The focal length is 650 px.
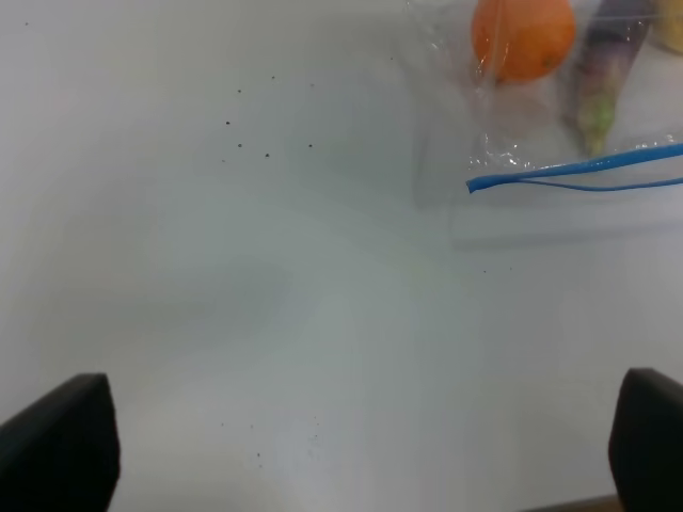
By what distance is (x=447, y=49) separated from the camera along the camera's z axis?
403 millimetres

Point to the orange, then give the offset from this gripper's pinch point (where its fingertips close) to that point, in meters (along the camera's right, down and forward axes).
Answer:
[523,37], offset (0.098, -0.158, 0.253)

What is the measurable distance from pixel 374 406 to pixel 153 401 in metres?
0.10

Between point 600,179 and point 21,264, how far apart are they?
314mm

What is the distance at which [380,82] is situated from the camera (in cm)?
39.2

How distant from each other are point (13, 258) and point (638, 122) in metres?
0.36

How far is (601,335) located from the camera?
12.92 inches

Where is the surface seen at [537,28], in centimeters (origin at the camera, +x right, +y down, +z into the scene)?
(10.9, -13.2, 37.4)

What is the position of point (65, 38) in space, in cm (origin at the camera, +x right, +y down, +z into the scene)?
(-17.2, -13.5, 39.9)

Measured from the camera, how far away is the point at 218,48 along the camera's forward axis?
1.309 feet

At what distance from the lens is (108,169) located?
36.1 centimetres

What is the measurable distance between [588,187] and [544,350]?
0.10m

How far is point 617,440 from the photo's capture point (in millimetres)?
123

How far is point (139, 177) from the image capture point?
0.36 meters

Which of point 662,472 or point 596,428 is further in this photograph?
point 596,428

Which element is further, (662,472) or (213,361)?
(213,361)

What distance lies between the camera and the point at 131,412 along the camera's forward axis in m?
0.31
